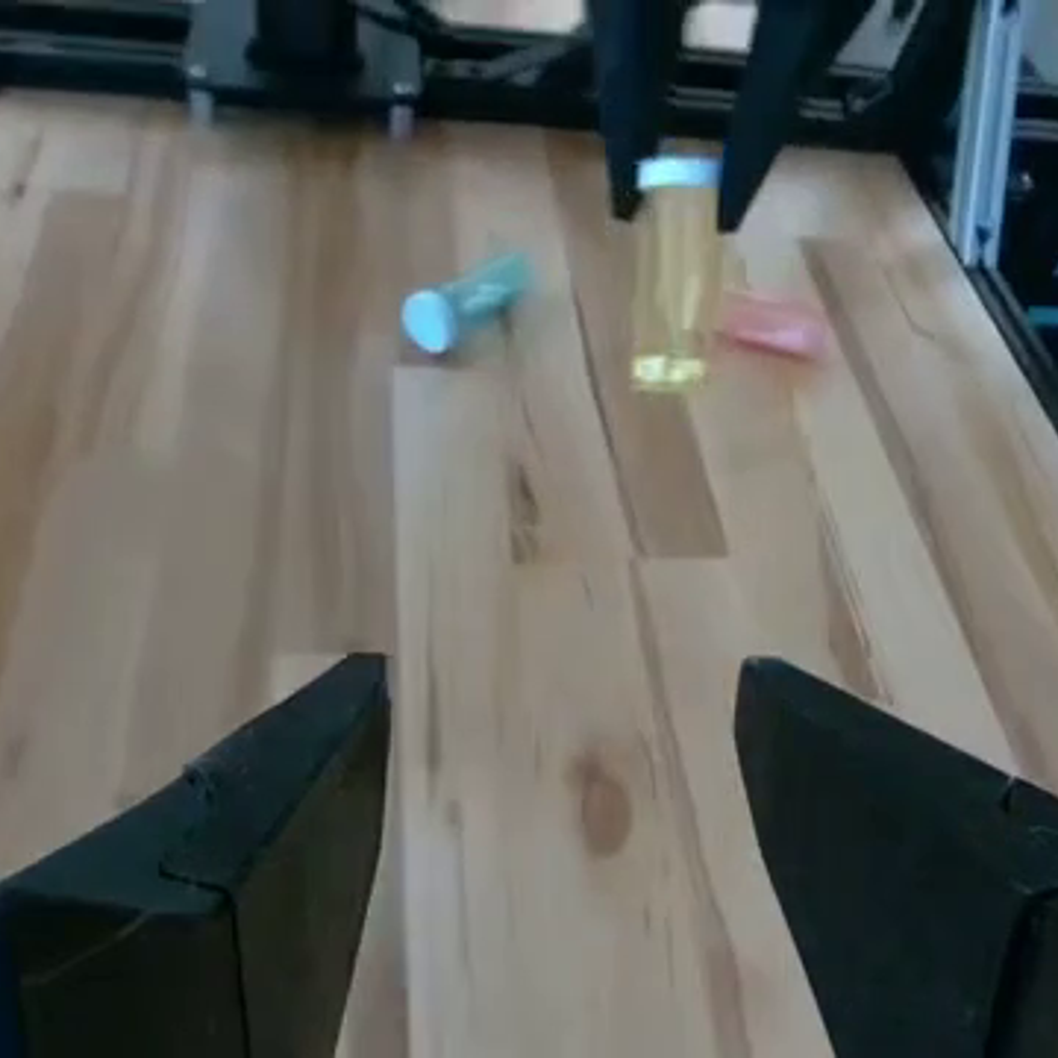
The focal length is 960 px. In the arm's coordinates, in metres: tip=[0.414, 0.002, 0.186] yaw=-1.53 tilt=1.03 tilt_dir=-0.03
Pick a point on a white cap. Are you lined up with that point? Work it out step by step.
White cap: pixel (433, 324)
Where the gripper would land, going straight down: (452, 1047)
Gap right in the picture ≈ -0.019 m
Gap up in the picture ≈ 0.274 m
Picture right, in the arm's axes = (cos(yaw), sin(yaw)) = (cos(-1.53), sin(-1.53)) = (0.041, -0.999)
Picture up, in the arm's axes = (-sin(yaw), cos(yaw)) = (0.999, 0.041)
Move = gap right × picture right + gap up × picture up = -0.019 × (0.041, -0.999) + 0.274 × (0.999, 0.041) = (0.273, 0.030) m
New position = tip + move = (0.414, 0.002) + (0.273, 0.030) = (0.687, 0.032) m
Length of the move = √(0.273² + 0.030²) = 0.275 m
Lined up (within 0.02 m)? 0.275 ≥ 0.02, so no
